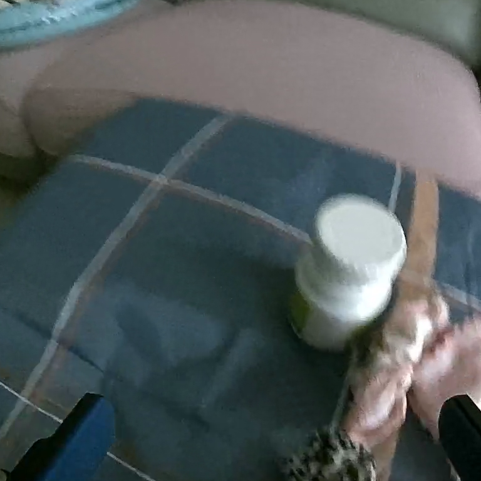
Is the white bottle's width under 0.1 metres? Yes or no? Yes.
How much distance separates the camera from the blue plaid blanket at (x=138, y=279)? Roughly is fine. 0.26 metres.
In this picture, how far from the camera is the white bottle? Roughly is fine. 0.18 metres.
